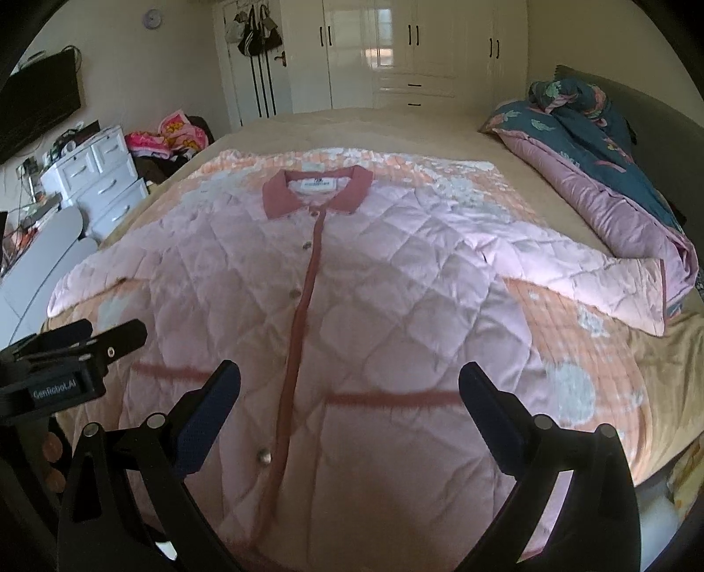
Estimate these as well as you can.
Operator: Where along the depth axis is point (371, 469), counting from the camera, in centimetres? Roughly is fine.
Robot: 17 centimetres.
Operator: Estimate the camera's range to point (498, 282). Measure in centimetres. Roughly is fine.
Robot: 30 centimetres.
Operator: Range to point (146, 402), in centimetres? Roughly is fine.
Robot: 20 centimetres.
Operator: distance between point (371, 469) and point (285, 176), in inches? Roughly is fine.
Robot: 21 inches.
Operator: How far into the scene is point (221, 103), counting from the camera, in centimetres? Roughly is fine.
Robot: 244 centimetres.
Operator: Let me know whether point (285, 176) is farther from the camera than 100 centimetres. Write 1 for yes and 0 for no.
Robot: 0
